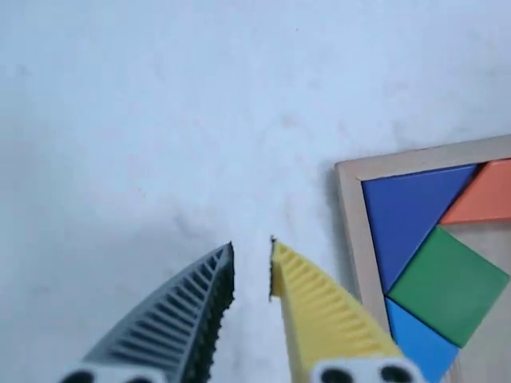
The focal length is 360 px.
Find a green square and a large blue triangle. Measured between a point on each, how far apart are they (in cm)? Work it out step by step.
Green square: pixel (449, 286), depth ≈ 14.7 cm
Large blue triangle: pixel (405, 205), depth ≈ 15.3 cm
Gap across the image ≈ 3.6 cm
Depth gap = 15.3 − 14.7 = 0.6 cm
Distance = √(gap across the image² + depth gap²) = √(3.6² + 0.6²) = 3.6 cm
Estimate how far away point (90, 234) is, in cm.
17.0
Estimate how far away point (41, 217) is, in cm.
17.2
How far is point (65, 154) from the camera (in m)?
0.175
